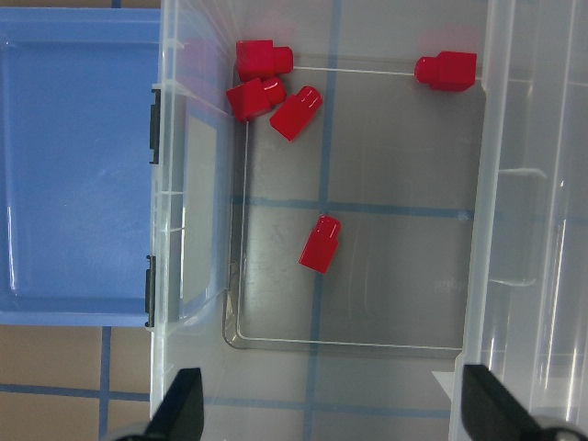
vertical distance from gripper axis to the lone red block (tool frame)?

up 3 millimeters

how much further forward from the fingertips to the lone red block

288 millimeters

